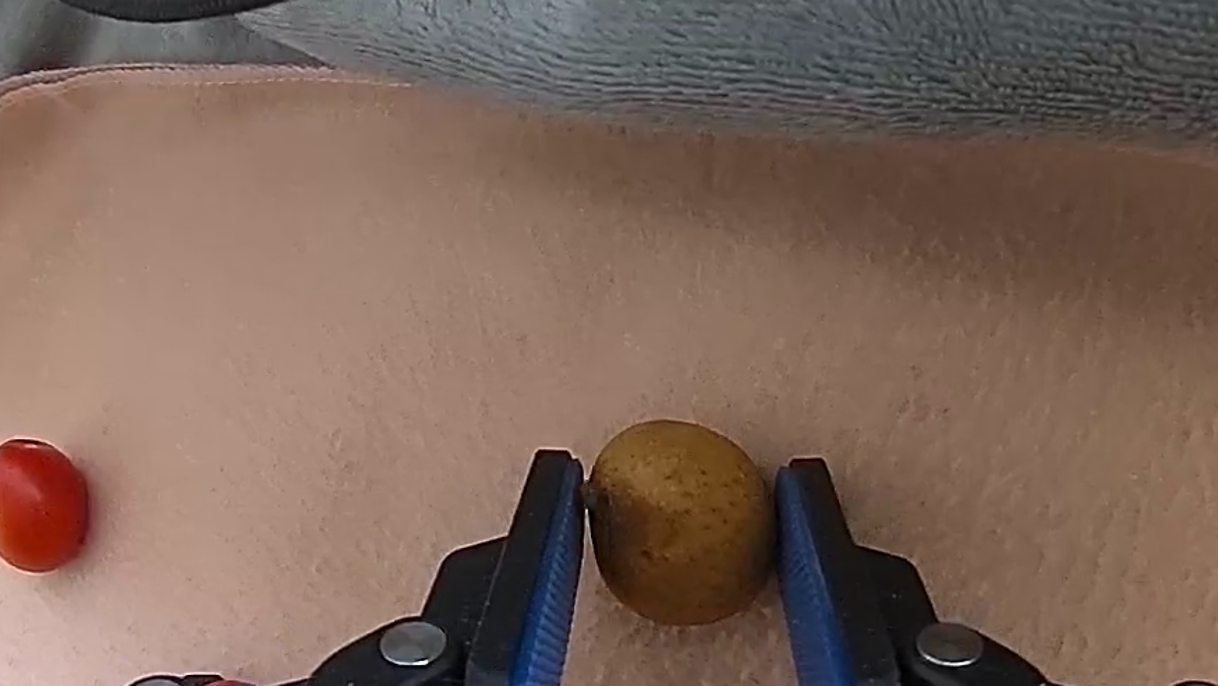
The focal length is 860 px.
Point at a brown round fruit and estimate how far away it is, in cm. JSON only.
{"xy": [680, 506], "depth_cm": 10.9}
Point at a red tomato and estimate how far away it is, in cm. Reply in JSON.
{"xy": [31, 488], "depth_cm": 15.1}
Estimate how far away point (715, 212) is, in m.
0.134
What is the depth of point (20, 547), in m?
0.148
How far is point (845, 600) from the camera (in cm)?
8.6
